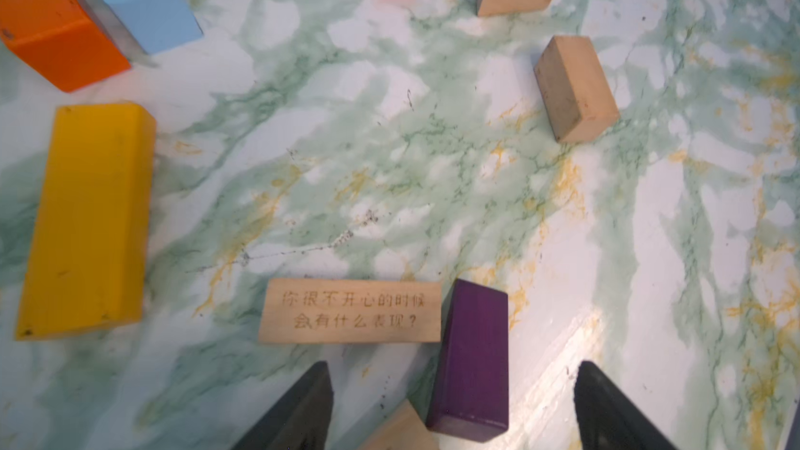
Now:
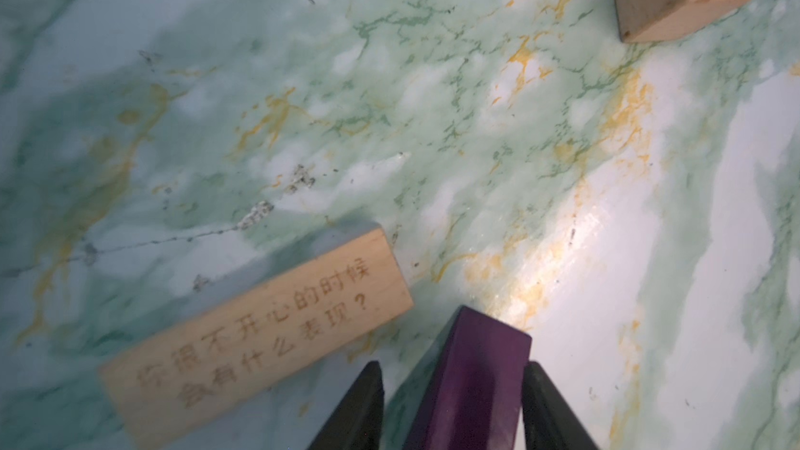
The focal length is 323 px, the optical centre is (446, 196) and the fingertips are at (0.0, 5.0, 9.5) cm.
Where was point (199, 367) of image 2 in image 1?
[313, 307]
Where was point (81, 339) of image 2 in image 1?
[232, 313]
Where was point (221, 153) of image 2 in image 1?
[325, 202]
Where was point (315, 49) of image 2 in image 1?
[380, 147]
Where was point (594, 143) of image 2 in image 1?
[548, 199]
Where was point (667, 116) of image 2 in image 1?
[592, 184]
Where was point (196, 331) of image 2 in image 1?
[322, 286]
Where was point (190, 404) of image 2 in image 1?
[298, 326]
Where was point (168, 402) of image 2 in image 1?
[289, 319]
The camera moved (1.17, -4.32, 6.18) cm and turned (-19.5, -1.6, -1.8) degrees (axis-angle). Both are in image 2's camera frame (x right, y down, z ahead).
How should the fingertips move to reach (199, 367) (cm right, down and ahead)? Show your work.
In image 1: (313, 307)
Lens distortion: small
With the camera's turn undone = (313, 307) rotated by (19.5, 1.6, 1.8) degrees = (329, 189)
Parallax in y = 189 - 367 = -178 px
Pixels from centre = 189 - 196 = -7 px
Depth = (focal length * move down - pixels from centre * move ahead) / parallax = (323 * (-4.32) - (-7) * 6.18) / (-178) = (-1395.36 - (-43.26)) / (-178) = -1352.1 / (-178) = 7.6 cm
Right of the camera: about -5.9 cm
Down from the camera: about 3.8 cm
From the fingertips = (right, down, depth) - fingertips = (-5.9, 3.8, 7.6) - (0.0, 5.0, 9.5) = (-5.9, -1.2, -1.9) cm
Would the fingertips close on that exact spot? no
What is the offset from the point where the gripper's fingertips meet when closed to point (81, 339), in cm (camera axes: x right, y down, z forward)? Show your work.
In image 1: (232, 313)
Lens distortion: small
With the camera's turn undone = (232, 313) rotated by (19.5, 1.6, 1.8) degrees = (255, 191)
Parallax in x = 255 - 81 = 174 px
Pixels from centre = 255 - 446 = -191 px
Depth = (focal length * move right - pixels from centre * move ahead) / parallax = (323 * 1.17 - (-191) * 6.18) / 174 = (377.91 - (-1180.38)) / 174 = 1558.29 / 174 = 9.0 cm
Right of the camera: about -10.2 cm
Down from the camera: about 3.7 cm
From the fingertips = (right, down, depth) - fingertips = (-10.2, 3.7, 9.0) - (0.0, 5.0, 9.5) = (-10.2, -1.3, -0.5) cm
Would the fingertips close on that exact spot? no
